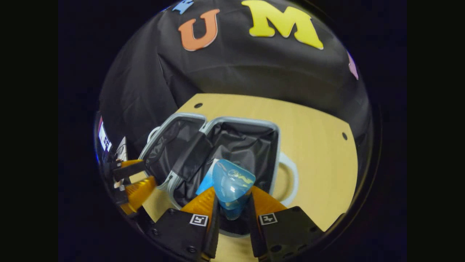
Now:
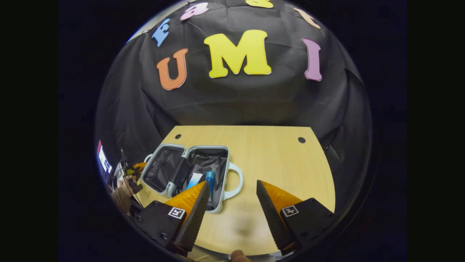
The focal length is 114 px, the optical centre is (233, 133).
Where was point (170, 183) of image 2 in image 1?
[172, 174]
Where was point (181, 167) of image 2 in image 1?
[195, 148]
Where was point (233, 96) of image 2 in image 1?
[279, 61]
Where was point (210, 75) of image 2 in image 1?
[251, 33]
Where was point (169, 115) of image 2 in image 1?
[189, 81]
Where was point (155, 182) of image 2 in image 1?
[154, 167]
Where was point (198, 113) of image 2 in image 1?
[227, 79]
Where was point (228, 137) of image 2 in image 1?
[267, 113]
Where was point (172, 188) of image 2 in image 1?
[175, 182]
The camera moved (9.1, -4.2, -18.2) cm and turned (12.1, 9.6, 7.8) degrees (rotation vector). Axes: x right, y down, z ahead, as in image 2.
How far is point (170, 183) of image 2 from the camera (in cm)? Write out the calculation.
In image 1: (172, 174)
Lens distortion: too large to triangulate
Depth ≈ 37.5 cm
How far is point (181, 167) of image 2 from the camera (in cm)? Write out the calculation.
In image 1: (195, 148)
Lens distortion: too large to triangulate
Depth ≈ 45.2 cm
